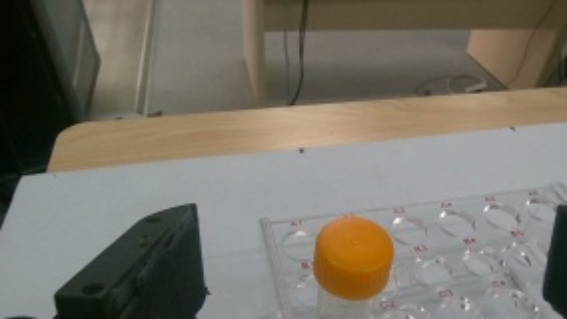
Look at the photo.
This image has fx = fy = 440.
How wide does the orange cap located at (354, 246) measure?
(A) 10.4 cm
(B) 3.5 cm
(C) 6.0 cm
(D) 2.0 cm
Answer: D
